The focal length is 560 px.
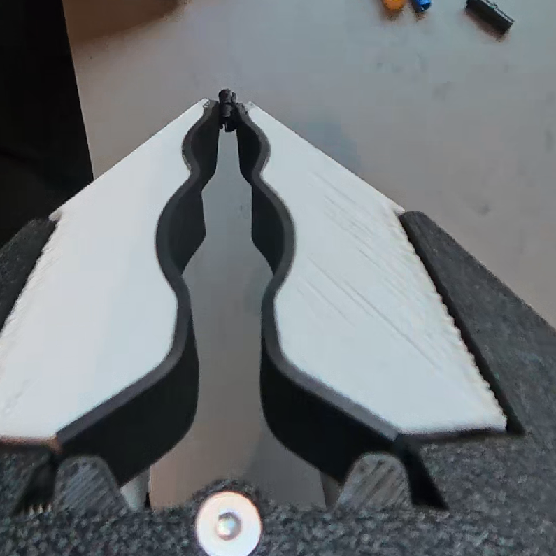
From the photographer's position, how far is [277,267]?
0.102 metres

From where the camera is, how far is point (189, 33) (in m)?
0.185

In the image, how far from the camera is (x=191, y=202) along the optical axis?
101 millimetres

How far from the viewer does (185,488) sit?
7.24 inches

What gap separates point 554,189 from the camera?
0.175 metres

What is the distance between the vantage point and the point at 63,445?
0.066 meters

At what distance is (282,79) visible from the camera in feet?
0.598

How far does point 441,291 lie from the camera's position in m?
0.086

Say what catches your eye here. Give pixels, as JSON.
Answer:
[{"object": "small black pin", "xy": [226, 101]}]

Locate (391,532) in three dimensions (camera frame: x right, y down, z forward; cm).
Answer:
(1.0, 2.2, 5.8)
